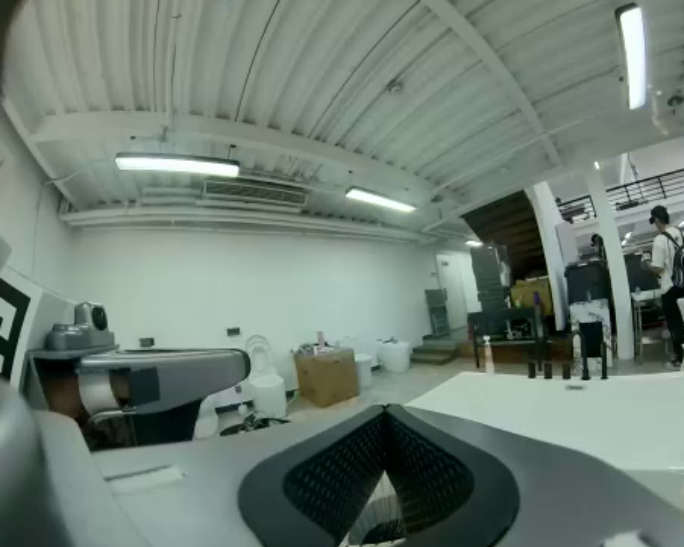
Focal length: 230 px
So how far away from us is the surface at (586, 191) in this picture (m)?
Depth: 4.11m.

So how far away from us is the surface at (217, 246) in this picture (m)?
Depth: 3.13m.

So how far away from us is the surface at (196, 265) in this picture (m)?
Depth: 2.94m.

